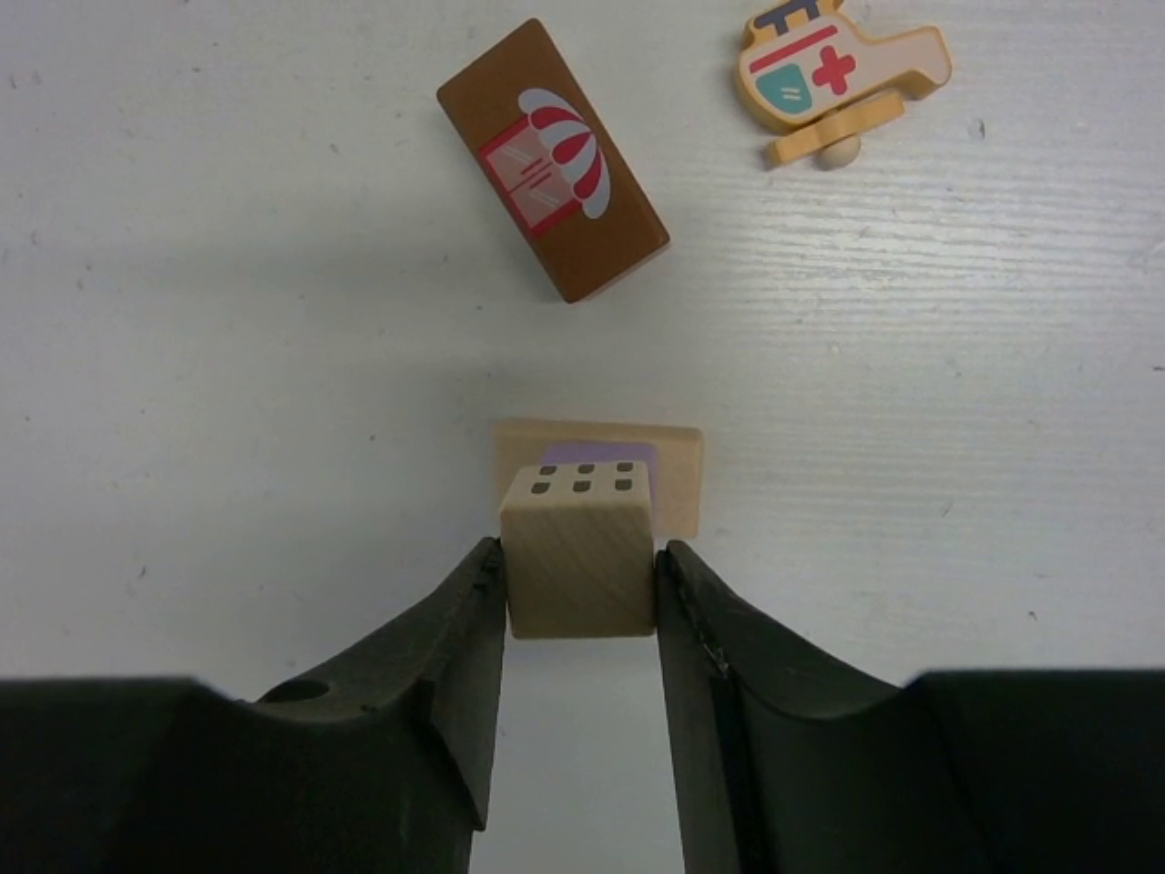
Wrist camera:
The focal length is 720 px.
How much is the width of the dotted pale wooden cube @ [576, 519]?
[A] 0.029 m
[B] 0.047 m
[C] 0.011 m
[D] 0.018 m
A
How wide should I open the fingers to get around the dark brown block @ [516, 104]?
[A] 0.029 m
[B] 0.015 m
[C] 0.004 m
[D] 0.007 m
A
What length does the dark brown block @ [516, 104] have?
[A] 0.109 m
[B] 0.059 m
B
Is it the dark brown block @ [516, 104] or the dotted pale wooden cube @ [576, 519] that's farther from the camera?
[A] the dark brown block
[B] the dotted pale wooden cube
A
